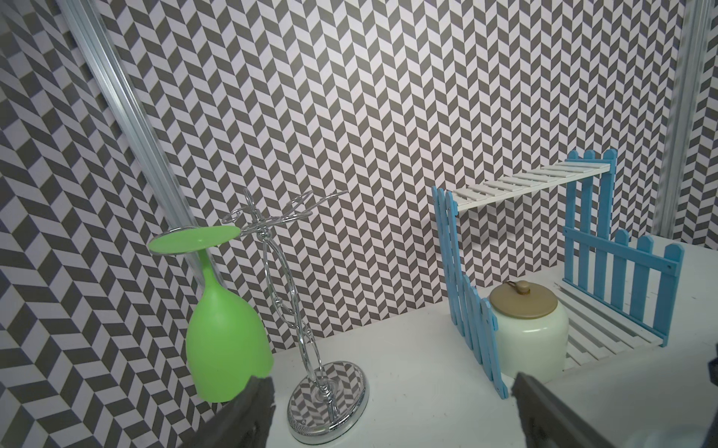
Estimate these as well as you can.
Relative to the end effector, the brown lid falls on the right.
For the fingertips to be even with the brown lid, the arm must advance 25.3 centimetres.
